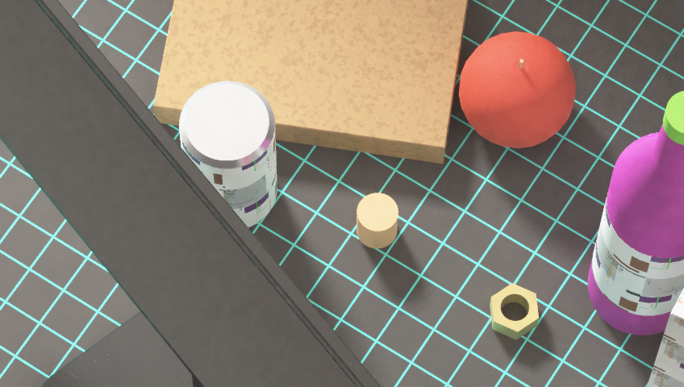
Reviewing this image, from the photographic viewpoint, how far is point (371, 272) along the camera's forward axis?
2.076 m

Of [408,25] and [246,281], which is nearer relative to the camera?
[246,281]

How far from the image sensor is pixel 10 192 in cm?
209.9

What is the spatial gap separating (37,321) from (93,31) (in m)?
0.232

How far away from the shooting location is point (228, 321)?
169.5 centimetres

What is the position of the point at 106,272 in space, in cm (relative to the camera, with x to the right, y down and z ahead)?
(-16.9, 5.7, 207.5)

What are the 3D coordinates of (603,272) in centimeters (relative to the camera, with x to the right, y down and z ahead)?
(18.1, 5.4, 200.0)

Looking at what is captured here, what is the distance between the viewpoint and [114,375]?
80.09 inches

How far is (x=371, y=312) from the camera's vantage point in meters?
2.065

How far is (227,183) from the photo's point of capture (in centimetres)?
200.3

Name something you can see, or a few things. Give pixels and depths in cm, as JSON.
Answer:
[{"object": "nut", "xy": [516, 297], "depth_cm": 205.8}]

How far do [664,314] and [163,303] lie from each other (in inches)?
15.34

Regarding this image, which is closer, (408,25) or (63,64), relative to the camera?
(63,64)

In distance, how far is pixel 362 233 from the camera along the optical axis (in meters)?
2.069

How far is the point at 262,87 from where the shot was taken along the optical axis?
82.70 inches

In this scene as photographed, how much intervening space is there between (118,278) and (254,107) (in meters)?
0.166

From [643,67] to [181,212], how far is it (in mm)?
616
